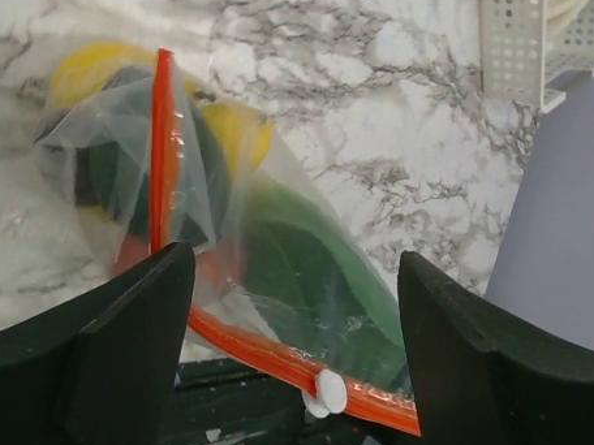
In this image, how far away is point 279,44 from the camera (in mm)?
419

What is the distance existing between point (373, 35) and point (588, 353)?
1.502 feet

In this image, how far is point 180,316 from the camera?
0.14 meters

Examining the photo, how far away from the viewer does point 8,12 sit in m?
0.29

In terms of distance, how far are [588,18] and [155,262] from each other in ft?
2.46

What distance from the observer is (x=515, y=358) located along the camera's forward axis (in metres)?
0.07

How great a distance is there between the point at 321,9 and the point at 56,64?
0.23 metres

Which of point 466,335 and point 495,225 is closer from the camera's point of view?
point 466,335

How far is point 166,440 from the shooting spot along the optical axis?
468 millimetres

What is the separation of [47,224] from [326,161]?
0.25 meters

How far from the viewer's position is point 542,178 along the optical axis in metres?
0.80

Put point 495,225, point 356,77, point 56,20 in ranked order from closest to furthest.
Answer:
point 56,20, point 356,77, point 495,225

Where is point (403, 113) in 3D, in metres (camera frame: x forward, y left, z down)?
(0.551, -0.116, -0.119)

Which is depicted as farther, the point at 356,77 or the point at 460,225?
the point at 460,225

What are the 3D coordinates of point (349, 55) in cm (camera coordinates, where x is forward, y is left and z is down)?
(47.3, -5.0, -15.8)

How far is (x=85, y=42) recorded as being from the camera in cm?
32.2

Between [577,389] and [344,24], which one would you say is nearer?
[577,389]

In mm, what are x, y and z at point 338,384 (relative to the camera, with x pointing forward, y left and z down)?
(193, -15, 60)

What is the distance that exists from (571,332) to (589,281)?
0.266 ft

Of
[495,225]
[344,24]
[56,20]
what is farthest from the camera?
[495,225]

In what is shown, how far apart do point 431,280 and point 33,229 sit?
0.991ft

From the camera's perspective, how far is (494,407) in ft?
0.23

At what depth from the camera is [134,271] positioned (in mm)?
119
